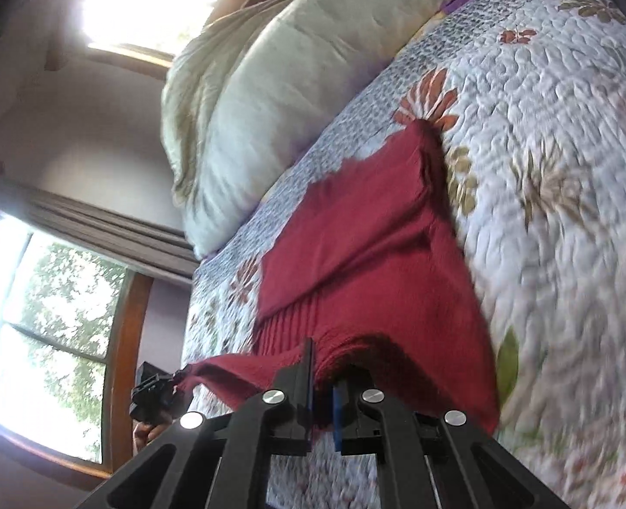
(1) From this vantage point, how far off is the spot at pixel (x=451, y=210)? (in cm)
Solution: 24.6 cm
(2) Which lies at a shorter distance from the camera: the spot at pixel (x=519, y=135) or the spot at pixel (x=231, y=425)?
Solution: the spot at pixel (x=231, y=425)
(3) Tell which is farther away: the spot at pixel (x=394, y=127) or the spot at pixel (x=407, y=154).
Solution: the spot at pixel (x=394, y=127)
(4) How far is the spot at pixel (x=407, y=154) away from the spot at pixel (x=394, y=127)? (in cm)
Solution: 10.9 cm
